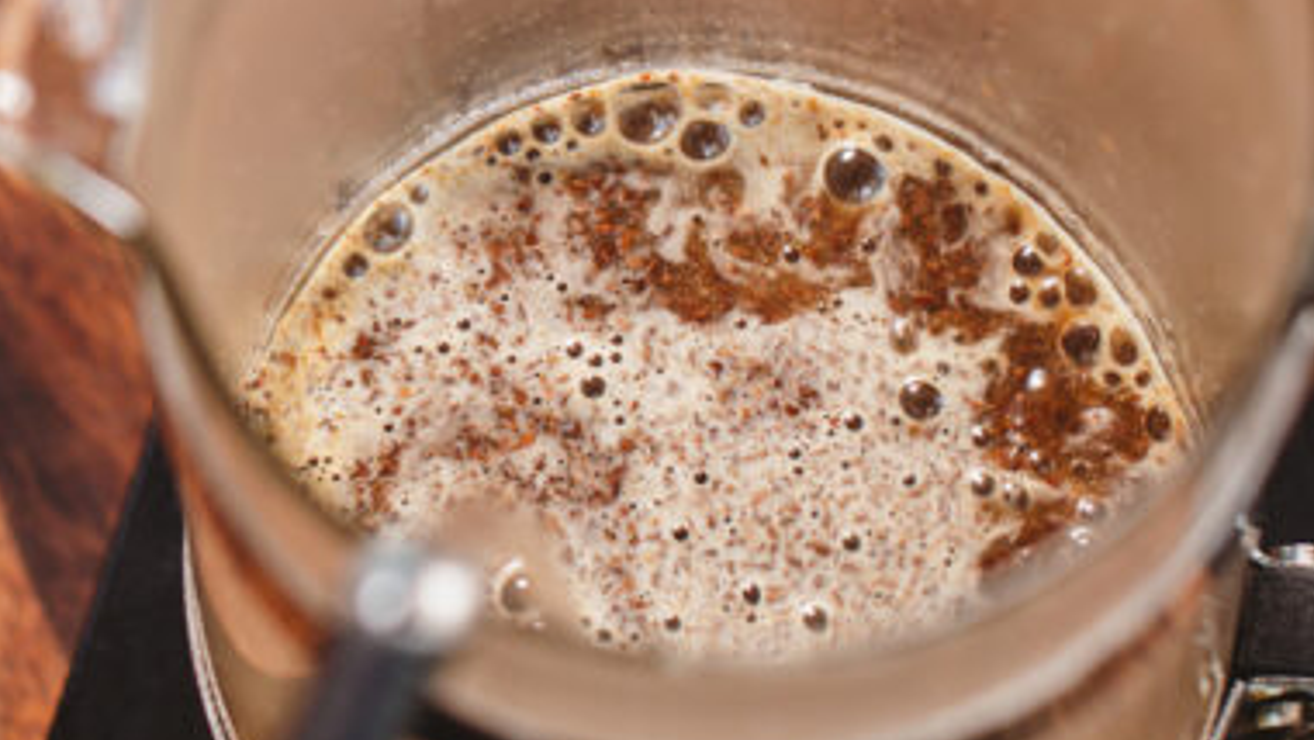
**Question:** What is the true 3D distance from the coffee @ x=720, y=361 to pixel x=589, y=409?
**Answer:** Around 0.6 inches.

**Question:** What's the spatial distance between pixel x=997, y=371 and pixel x=430, y=440?
**Answer:** Around 2.4 inches.

**Question:** Does the coffee lie beyond 20 inches of the camera?
**Answer:** No.

